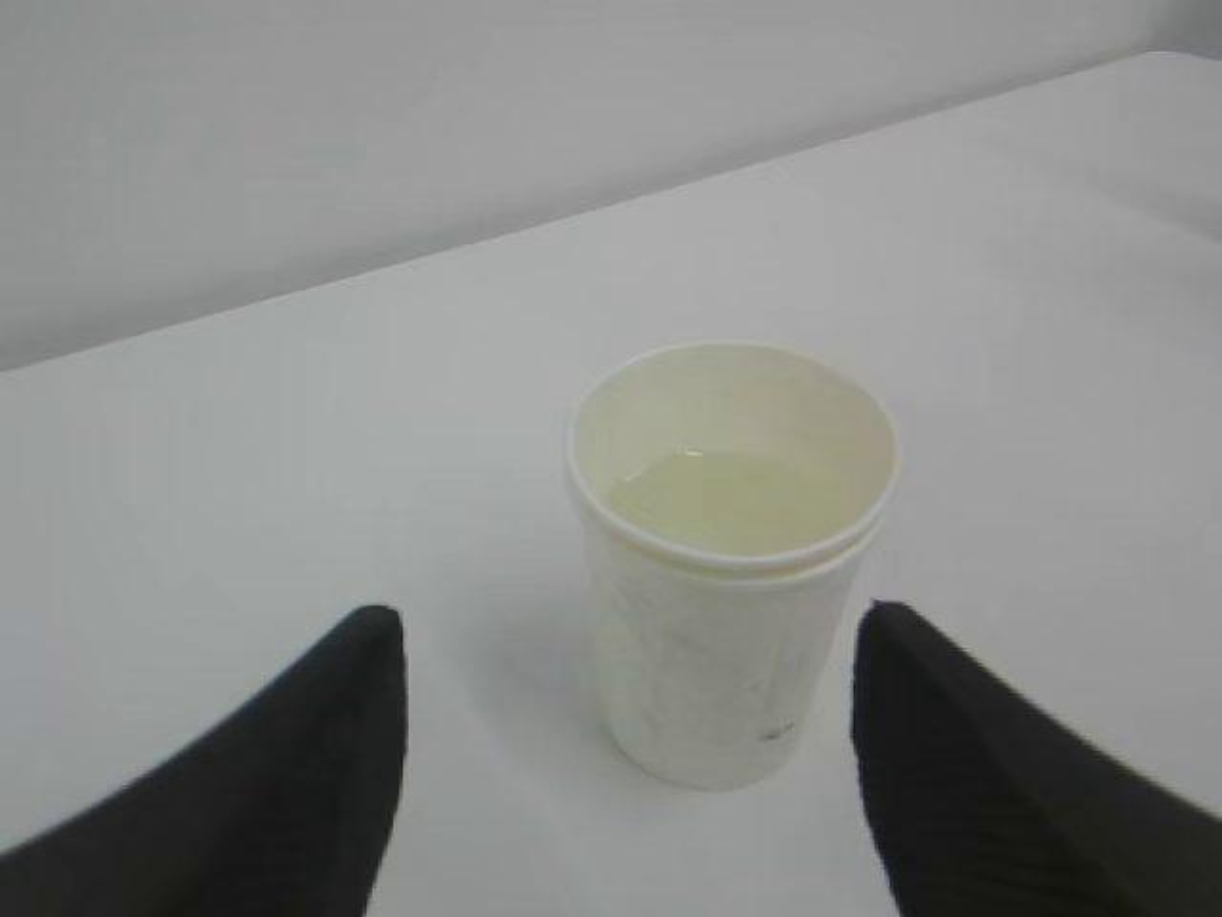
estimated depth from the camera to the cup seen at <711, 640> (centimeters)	18.9
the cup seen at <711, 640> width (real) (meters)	0.061
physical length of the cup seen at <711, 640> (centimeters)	10.8
